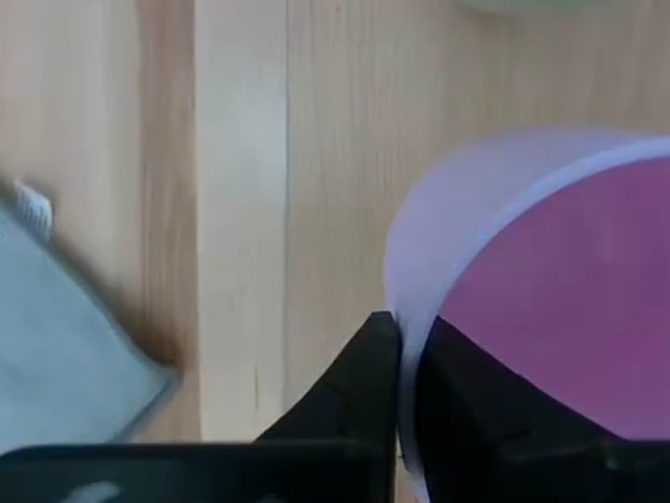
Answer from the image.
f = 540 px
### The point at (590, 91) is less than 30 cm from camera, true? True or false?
True.

